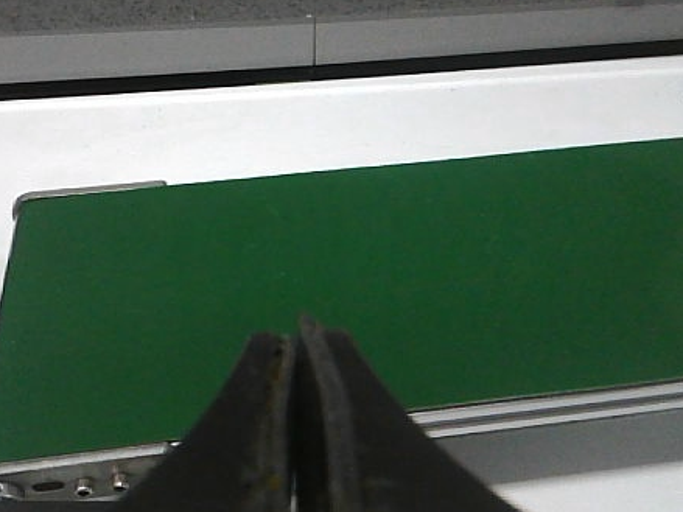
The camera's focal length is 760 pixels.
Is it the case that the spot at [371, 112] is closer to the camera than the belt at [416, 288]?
no
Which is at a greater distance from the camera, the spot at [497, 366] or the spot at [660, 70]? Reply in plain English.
Given the spot at [497, 366] and the spot at [660, 70], the farther one from the lens is the spot at [660, 70].
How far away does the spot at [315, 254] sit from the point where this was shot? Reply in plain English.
From where the picture was taken, the spot at [315, 254] is about 37.3 cm away.
